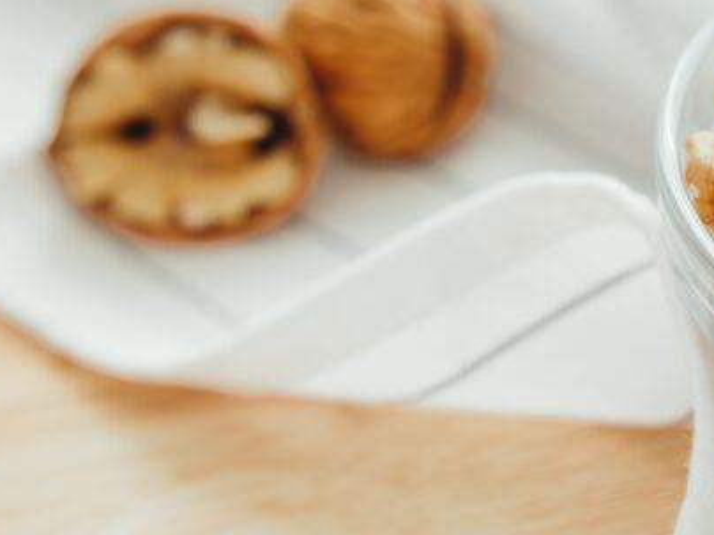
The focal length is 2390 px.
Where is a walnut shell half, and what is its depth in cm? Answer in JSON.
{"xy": [189, 128], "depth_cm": 32.2}
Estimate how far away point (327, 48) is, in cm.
32.4
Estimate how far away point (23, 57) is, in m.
0.350
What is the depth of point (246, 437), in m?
0.287
